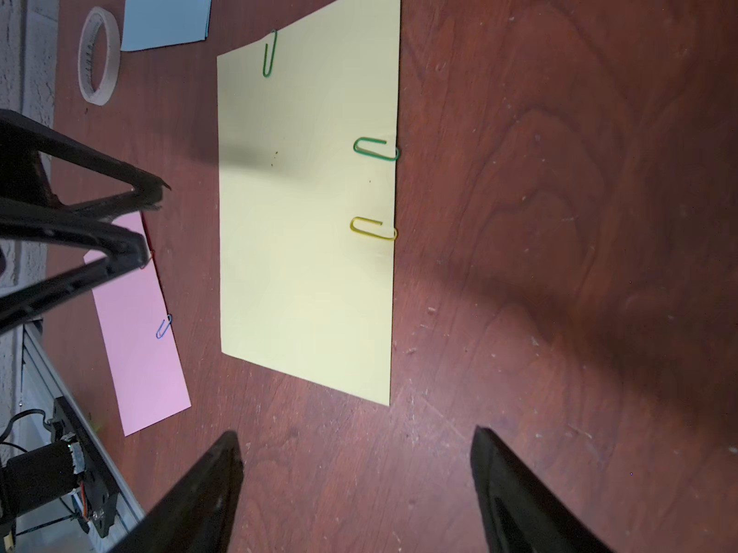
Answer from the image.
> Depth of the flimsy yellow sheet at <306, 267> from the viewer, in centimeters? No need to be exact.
Roughly 19 cm.
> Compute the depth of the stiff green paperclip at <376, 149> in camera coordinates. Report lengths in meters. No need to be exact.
It's about 0.16 m away.
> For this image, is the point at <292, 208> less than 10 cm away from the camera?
No
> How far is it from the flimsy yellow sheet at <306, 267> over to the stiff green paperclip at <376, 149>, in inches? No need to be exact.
Best guess: 3 in.
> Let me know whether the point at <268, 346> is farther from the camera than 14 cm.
Yes
